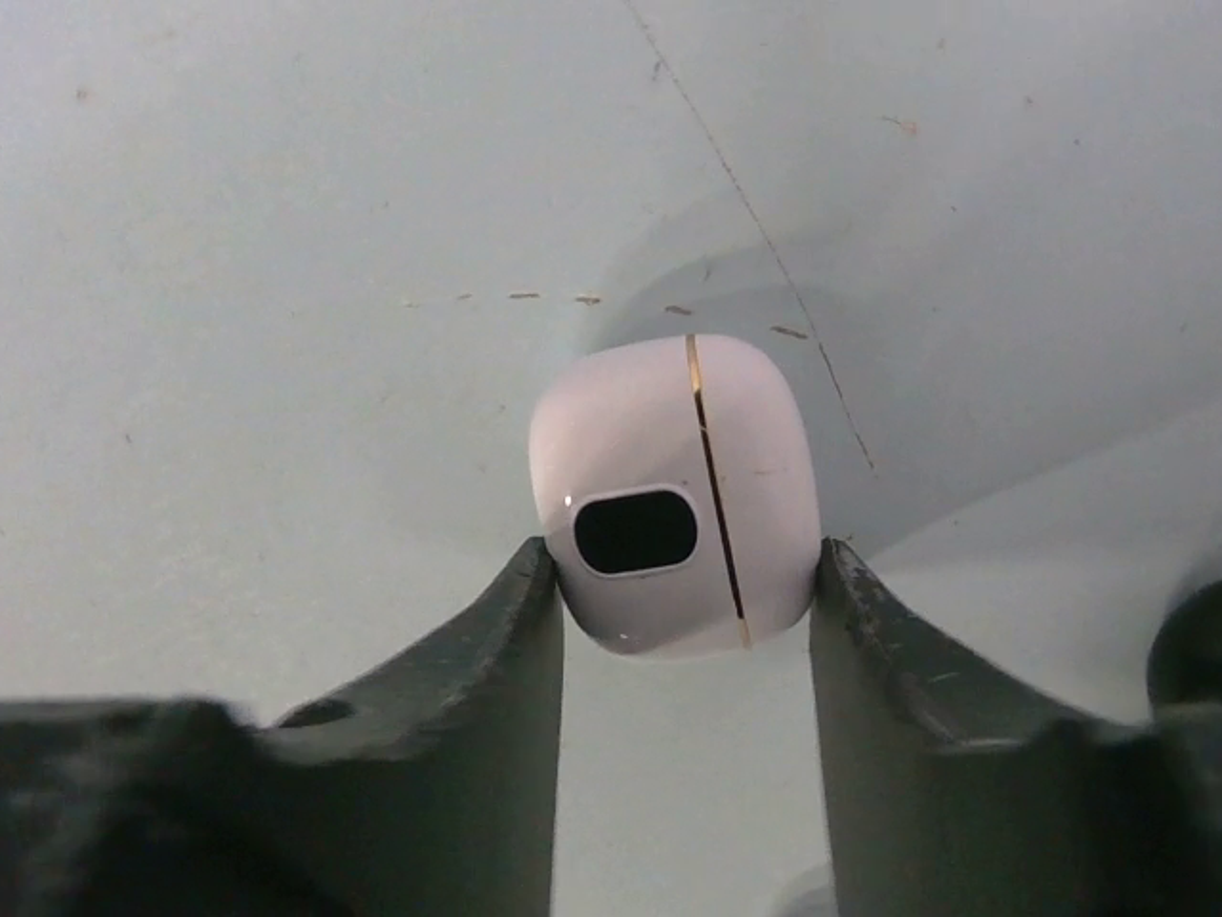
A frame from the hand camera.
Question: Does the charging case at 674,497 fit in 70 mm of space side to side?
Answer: yes

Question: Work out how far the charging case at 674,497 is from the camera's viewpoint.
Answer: Depth: 12.3 cm.

